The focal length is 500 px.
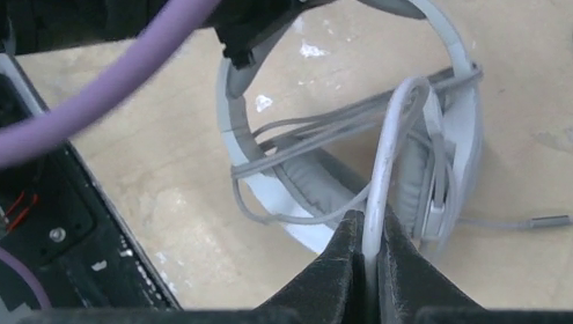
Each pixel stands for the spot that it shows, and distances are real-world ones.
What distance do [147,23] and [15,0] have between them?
48 mm

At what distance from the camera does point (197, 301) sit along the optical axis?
0.50 meters

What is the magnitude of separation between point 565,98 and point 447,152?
0.21 meters

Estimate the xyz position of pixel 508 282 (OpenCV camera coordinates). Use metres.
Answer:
(0.201, 0.110, 0.428)

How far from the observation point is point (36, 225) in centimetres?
53.4

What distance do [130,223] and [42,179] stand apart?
97 mm

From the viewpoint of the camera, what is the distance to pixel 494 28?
0.47m

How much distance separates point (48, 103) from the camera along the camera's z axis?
567 mm

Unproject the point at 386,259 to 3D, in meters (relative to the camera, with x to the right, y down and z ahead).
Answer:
(0.020, 0.020, 0.100)

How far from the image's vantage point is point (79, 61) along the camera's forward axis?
0.57m

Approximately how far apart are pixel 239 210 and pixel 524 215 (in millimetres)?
271

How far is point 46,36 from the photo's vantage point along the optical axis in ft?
0.66

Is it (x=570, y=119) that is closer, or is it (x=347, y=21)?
(x=570, y=119)

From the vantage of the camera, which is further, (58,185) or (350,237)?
(58,185)

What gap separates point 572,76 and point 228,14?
0.36m

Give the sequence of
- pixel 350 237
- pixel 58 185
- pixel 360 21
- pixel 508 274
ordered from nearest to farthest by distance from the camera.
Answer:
pixel 350 237 < pixel 508 274 < pixel 360 21 < pixel 58 185

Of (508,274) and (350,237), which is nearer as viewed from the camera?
(350,237)

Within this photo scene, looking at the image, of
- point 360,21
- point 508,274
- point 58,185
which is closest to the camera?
point 508,274

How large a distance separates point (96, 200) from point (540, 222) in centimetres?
42.7

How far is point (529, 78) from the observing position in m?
0.45

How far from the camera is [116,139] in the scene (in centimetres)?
54.3

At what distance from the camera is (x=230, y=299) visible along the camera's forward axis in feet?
1.60

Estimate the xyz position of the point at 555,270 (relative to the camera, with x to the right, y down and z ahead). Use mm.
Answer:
(242, 98, 419)
